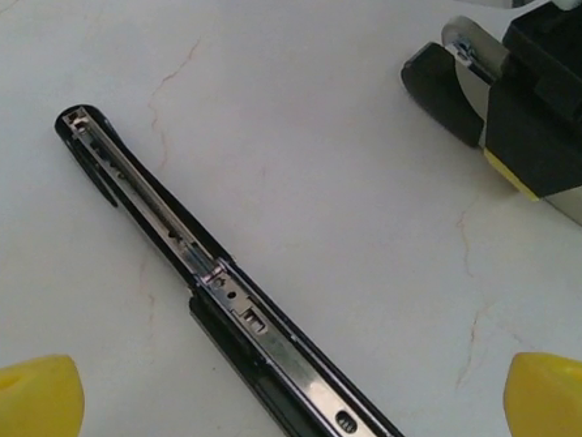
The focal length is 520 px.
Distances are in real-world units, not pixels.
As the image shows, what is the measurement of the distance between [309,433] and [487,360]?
3.44 inches

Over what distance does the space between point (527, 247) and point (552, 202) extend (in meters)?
0.03

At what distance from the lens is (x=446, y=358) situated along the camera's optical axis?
9.30 inches

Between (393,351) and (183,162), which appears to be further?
(183,162)

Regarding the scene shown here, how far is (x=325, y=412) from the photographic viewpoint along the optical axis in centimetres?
20.1

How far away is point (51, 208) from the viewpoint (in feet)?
0.95

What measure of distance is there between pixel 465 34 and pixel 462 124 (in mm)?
58

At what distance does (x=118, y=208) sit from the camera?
0.944 feet

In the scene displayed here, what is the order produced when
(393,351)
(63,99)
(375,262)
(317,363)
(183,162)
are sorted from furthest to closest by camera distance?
(63,99) > (183,162) > (375,262) > (393,351) > (317,363)

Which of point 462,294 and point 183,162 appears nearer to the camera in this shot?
point 462,294

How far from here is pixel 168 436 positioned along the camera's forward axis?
0.736ft

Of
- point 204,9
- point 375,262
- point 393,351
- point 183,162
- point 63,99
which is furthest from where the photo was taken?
point 204,9

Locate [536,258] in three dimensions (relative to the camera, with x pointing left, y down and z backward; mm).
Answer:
(-123, 20, -260)

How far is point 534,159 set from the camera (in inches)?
9.09

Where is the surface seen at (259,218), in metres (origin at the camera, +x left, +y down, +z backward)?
(0.018, 0.000, -0.281)

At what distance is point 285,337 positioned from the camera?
21.8 cm

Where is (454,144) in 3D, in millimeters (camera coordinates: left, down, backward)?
(-96, -44, -301)

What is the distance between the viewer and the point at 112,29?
1.224ft

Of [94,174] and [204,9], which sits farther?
[204,9]

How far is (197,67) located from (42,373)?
0.966ft

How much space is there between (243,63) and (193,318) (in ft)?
0.60

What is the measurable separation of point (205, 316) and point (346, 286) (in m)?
0.07

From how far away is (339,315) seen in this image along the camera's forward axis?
0.818 ft
